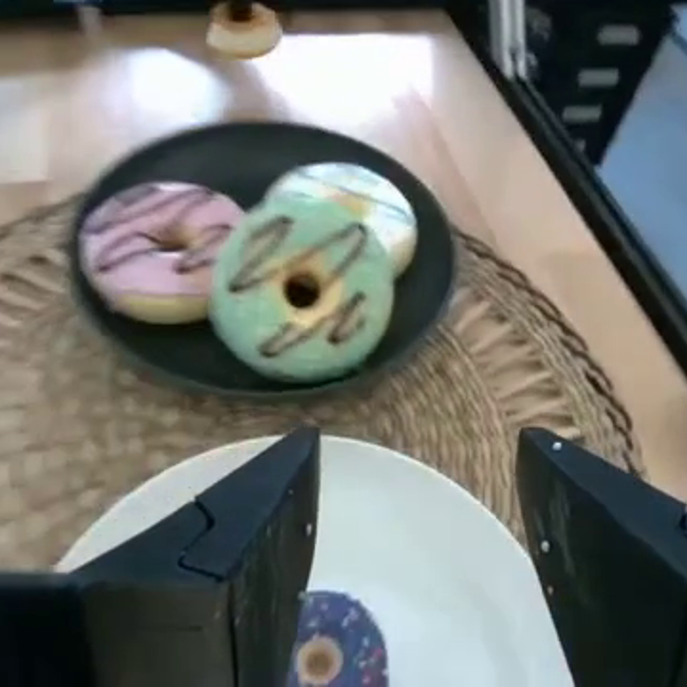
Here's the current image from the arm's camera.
[request] Would it be wrong to deny that the pink donut seen at (157, 229) is to the right of the blue-iced donut seen at (340, 657), from the camera's perspective?
[reply] no
[request] For someone opposite the camera, to bring the blue-iced donut seen at (340, 657) closer to the pink donut seen at (157, 229), should I say move it to your left or right?
[reply] right
[request] A scan reads the image's pixels row by row starting from the bottom. Which does it reach first, the blue-iced donut seen at (340, 657) or the cream donut seen at (340, 182)?
[reply] the blue-iced donut
[request] With col = 1 - int(2 * x / width), which index would the black plate seen at (233, 159) get, column 0 or column 1?
[reply] column 1
